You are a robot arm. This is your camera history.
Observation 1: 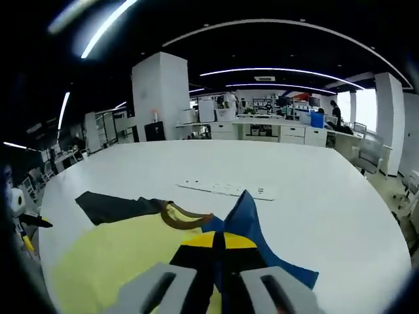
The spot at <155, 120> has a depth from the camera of 2.45 m.
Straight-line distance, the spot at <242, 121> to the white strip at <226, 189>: 2.10 m.
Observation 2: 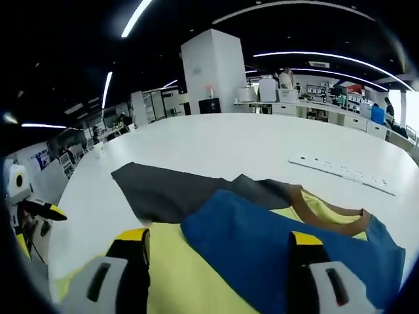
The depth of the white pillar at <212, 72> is 2.13 m.
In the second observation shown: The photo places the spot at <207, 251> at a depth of 0.12 m.
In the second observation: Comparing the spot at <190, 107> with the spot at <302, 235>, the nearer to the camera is the spot at <302, 235>.
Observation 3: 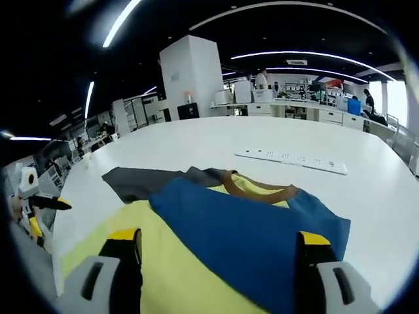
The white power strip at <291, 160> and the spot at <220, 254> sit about 0.27 m from each other.
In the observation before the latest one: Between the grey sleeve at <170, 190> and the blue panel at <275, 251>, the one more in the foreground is the blue panel.
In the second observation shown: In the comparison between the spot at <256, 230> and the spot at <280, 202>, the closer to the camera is the spot at <256, 230>.
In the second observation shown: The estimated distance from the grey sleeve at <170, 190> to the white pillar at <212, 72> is 2.63 m.
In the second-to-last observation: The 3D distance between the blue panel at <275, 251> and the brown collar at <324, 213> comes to 0.08 m.
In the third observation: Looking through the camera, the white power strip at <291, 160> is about 0.30 m away.
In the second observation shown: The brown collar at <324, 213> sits 0.13 m from the camera.
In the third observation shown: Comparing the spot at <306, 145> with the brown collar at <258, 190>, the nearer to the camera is the brown collar at <258, 190>.
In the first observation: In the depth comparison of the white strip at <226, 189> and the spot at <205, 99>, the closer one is the white strip at <226, 189>.
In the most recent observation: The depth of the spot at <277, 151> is 0.35 m.
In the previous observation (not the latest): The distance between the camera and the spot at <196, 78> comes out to 2.40 m.
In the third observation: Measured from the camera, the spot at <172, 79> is 2.41 m away.
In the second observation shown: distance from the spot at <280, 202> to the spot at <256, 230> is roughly 0.06 m
